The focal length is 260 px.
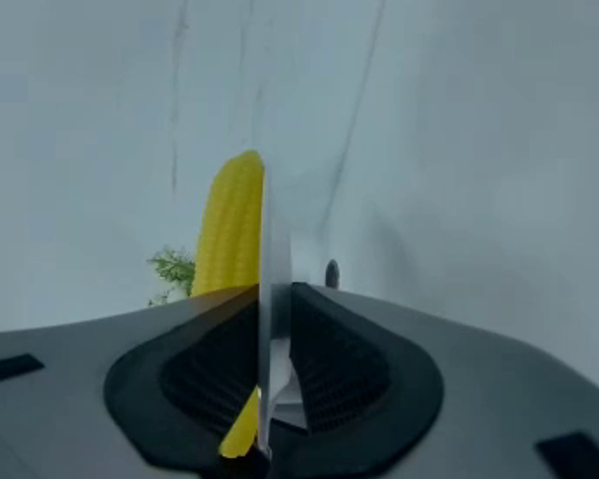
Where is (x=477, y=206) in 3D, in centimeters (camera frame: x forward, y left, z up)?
(18.4, -13.7, 1.8)

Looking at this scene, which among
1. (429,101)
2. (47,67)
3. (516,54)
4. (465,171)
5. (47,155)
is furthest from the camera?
(47,155)

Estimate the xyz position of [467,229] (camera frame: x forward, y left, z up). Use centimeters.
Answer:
(19.6, -13.3, 0.2)

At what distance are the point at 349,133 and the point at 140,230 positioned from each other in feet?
1.650

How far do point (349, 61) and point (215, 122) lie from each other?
0.257 meters

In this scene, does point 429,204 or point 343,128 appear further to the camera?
point 343,128

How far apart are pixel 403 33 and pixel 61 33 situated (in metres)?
0.581

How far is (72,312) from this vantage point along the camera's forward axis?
77.9 centimetres

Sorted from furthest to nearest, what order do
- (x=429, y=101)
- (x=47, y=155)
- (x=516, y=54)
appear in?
1. (x=47, y=155)
2. (x=429, y=101)
3. (x=516, y=54)

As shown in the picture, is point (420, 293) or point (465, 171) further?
point (420, 293)

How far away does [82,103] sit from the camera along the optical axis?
35.4cm

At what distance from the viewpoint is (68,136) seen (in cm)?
39.2

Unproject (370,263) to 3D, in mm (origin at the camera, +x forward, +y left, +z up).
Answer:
(362, -94, -35)

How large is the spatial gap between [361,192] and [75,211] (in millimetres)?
631

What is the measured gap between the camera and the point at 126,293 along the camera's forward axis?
0.696 m

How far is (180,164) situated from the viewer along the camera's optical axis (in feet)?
1.497

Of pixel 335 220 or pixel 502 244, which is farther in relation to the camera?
pixel 335 220

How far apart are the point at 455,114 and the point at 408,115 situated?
8.1 centimetres

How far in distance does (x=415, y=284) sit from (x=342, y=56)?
0.354m

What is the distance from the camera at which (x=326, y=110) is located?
41.3 cm

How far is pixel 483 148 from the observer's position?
0.174 m

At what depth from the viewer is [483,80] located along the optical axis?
0.161 m

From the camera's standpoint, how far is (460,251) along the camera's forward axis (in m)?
0.203
